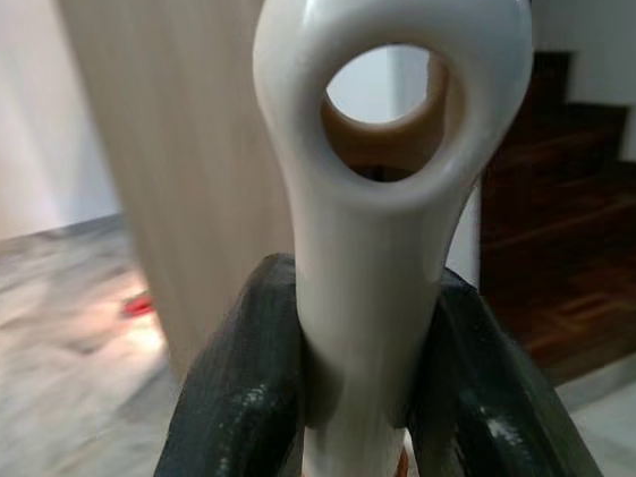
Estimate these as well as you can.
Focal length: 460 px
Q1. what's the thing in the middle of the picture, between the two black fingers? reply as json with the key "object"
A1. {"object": "white handle with a round hole at the end"}

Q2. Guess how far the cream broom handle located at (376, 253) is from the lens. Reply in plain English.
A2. Its depth is about 5.8 cm.

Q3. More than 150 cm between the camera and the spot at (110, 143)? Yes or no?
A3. no

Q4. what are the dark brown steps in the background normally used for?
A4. walking up and down between floors

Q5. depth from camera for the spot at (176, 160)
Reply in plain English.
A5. 97.9 cm, roughly.

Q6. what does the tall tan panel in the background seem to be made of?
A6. it looks like it's made of wood or a wood-look board.

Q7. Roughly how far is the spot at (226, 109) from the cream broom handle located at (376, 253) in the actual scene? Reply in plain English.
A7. roughly 97.9 cm

